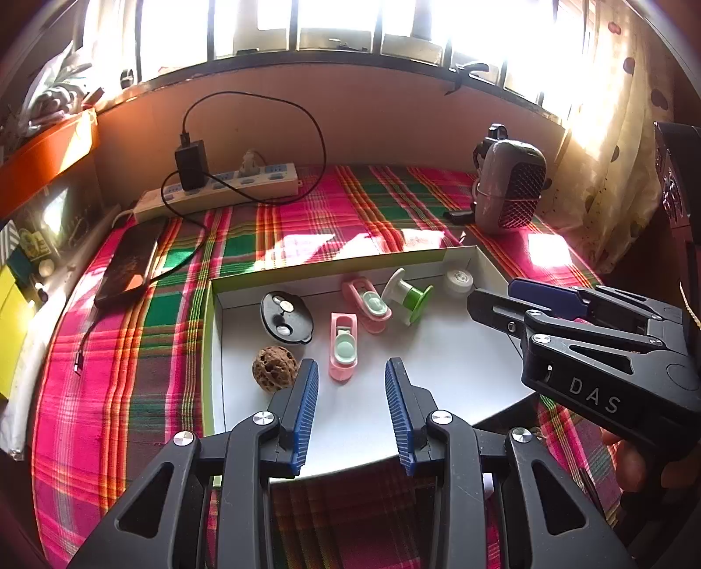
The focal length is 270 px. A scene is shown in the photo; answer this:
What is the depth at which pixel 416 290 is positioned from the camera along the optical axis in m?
0.20

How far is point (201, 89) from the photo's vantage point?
0.960ft

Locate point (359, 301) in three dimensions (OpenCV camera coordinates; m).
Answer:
(0.006, 0.003, 0.202)

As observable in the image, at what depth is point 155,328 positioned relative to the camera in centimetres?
19.2

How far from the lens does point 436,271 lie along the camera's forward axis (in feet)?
0.82

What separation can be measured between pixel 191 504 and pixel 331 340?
0.14 meters

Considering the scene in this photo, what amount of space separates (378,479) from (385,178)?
43.0 cm

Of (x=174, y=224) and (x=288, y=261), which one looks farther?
(x=174, y=224)

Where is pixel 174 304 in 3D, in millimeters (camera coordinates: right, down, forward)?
(-163, 7, 211)

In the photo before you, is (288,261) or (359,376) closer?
(359,376)

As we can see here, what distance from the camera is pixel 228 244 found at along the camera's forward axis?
274mm

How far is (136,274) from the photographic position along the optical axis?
0.21 meters

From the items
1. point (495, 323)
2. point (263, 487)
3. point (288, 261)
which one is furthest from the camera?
point (288, 261)

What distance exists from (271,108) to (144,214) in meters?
0.26

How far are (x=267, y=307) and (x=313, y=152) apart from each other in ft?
1.20

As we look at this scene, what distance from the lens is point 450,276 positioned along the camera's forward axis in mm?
231

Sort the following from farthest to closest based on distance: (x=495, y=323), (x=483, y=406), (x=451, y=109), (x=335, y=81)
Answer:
(x=451, y=109) > (x=335, y=81) > (x=483, y=406) > (x=495, y=323)

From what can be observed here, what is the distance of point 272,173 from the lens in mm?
347

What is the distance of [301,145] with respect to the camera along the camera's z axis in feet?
1.37

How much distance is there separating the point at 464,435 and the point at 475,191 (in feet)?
1.58

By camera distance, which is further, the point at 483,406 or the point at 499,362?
the point at 499,362

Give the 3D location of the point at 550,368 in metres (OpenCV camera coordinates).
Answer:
(0.069, 0.025, 0.073)

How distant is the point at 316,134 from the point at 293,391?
451 millimetres
